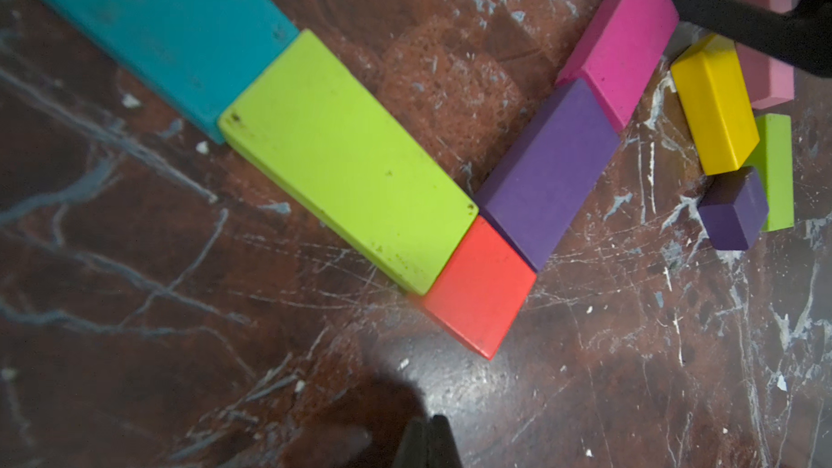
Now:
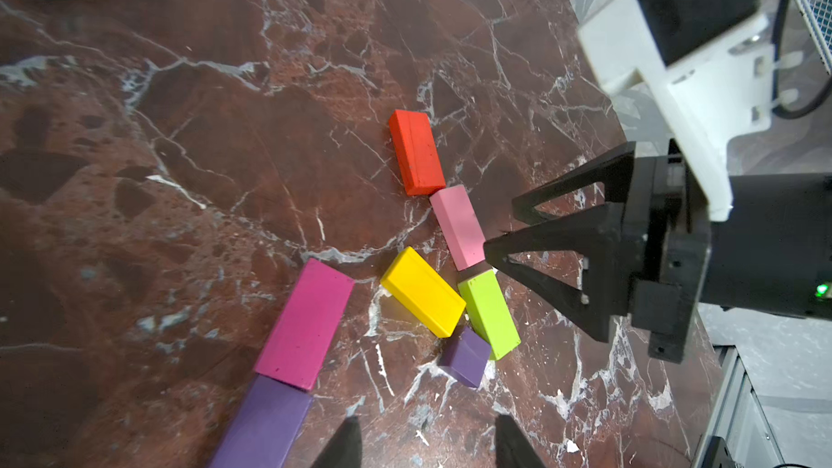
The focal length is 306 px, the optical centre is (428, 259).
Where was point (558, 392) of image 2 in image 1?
[785, 317]
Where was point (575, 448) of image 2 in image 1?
[784, 387]
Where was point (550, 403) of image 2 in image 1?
[776, 323]
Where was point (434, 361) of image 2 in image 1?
[695, 199]
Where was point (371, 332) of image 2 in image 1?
[650, 124]
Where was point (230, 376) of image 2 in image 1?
[526, 81]
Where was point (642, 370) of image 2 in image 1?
out of view
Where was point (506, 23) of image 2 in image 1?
out of view
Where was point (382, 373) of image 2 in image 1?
[650, 180]
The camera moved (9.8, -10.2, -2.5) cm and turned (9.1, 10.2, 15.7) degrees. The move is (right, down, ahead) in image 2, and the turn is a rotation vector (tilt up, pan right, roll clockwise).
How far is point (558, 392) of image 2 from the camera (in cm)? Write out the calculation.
Match in image 1: (785, 317)
Lens distortion: small
Without the rotation = (785, 317) rotated by (-9.1, -10.2, -15.7) degrees = (690, 275)
Disparity in x = 690 - 558 = 132 px
Pixels from centre = 690 - 428 = 262 px
Depth = (focal length · move right - pixels from centre · move ahead) / disparity = (306 · 9.8 - 262 · (-2.5)) / 132 = (2998.8 - (-655)) / 132 = 3653.8 / 132 = 27.7 cm
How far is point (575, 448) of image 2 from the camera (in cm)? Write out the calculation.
Match in image 1: (784, 387)
Lens distortion: small, but non-square pixels can throw off triangulation
Depth by eye ≈ 27.1 cm
